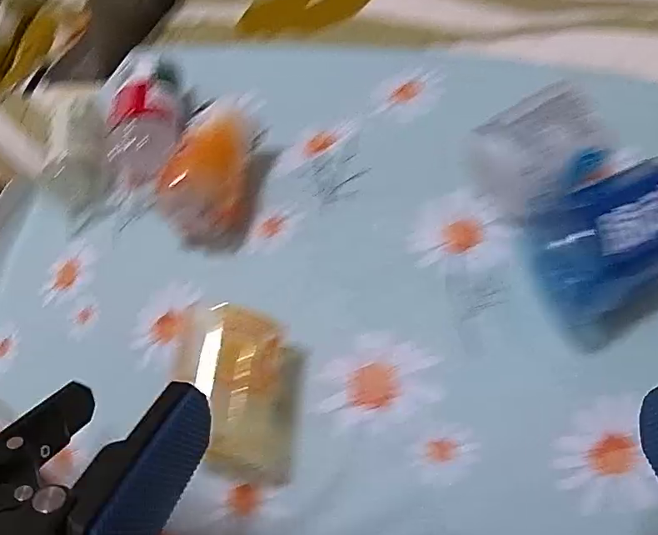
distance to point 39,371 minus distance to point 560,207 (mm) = 137
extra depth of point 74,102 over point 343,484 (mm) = 164
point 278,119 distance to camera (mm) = 396
